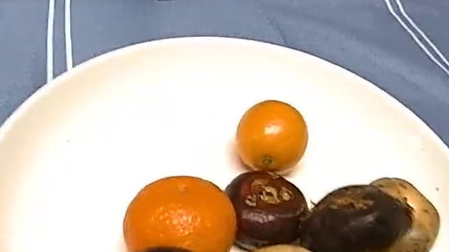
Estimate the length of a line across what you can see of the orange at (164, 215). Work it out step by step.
Physical span ≈ 4.4 cm
Endpoints: (127, 209), (235, 228)
Span in pixels = sqrt((235 - 127)^2 + (228 - 209)^2) = 110 px
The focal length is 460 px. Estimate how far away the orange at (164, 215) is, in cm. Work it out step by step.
Distance from the camera = focal length * physical span / span in pixels = 460 * 4.4 / 110 = 18.4 cm
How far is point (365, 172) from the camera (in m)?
0.24
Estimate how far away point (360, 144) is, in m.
0.25
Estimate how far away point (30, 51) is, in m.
0.31
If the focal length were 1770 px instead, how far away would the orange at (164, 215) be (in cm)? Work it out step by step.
Distance from the camera = focal length * physical span / span in pixels = 1770 * 4.4 / 110 = 70.8 cm
